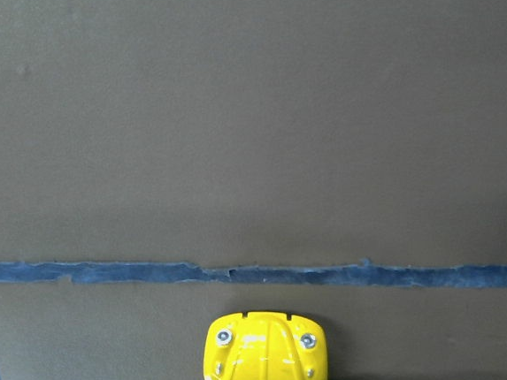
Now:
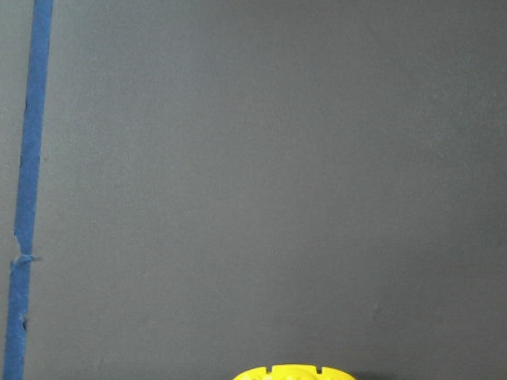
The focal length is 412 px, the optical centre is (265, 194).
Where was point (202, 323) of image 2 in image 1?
[139, 13]
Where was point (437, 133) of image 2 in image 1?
out of view
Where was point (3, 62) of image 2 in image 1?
out of view
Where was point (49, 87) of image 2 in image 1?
out of view
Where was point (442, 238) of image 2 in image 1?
out of view
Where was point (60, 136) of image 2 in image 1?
out of view
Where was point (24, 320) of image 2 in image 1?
out of view
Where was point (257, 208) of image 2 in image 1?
out of view
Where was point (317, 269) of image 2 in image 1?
out of view
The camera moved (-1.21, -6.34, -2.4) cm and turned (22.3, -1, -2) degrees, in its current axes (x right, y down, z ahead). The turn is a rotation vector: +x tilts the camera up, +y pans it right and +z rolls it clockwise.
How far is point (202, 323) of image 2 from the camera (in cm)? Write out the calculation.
Match in image 1: (139, 13)
Lens distortion: small
Corrected for the turn = (139, 13) rotated by (-22.3, 1, 2) degrees = (160, 181)
Parallax in y = 181 - 323 = -142 px
Pixels from centre = 181 - 194 = -13 px
Depth = (focal length × move down - pixels from centre × move ahead) / parallax = (412 × (-6.34) - (-13) × (-2.4)) / (-142) = (-2612.08 - 31.2) / (-142) = -2643.28 / (-142) = 18.6 cm
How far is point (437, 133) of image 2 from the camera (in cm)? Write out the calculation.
Match in image 1: out of view, so can't triangulate
Estimated depth ≈ 18.7 cm
